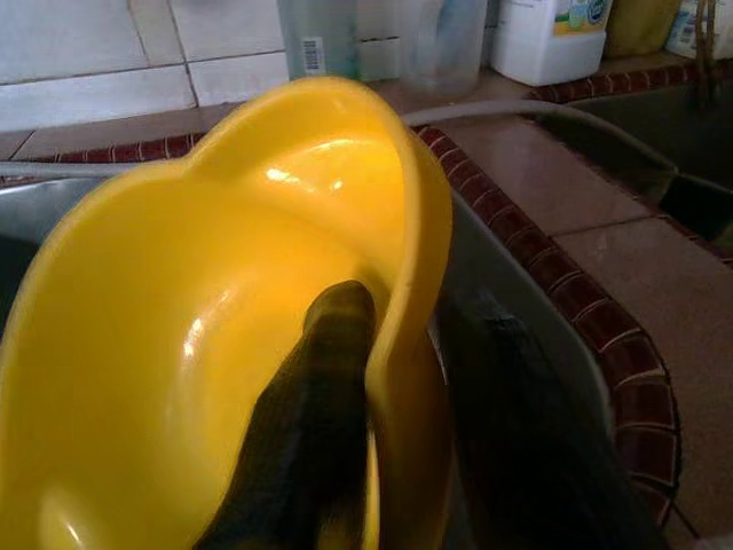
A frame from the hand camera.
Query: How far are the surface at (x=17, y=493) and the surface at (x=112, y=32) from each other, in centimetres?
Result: ~37 centimetres
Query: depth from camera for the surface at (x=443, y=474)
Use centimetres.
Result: ~7 centimetres
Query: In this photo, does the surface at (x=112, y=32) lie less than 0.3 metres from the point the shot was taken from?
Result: no
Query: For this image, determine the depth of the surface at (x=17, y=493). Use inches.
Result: ~5 inches
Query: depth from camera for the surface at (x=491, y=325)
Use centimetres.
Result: ~7 centimetres
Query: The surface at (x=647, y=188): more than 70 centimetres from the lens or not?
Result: no
